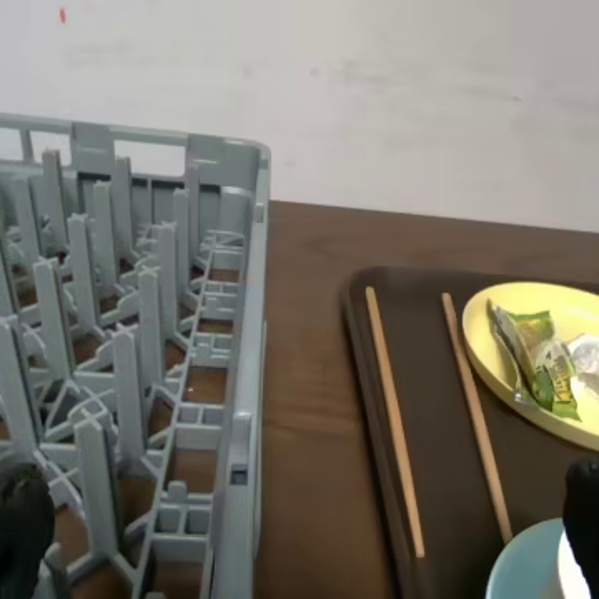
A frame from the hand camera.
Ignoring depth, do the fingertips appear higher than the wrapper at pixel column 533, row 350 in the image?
no
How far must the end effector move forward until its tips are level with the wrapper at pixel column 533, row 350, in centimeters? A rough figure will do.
26 cm
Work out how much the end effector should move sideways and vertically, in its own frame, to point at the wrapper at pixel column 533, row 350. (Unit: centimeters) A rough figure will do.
right by 17 cm, down by 13 cm
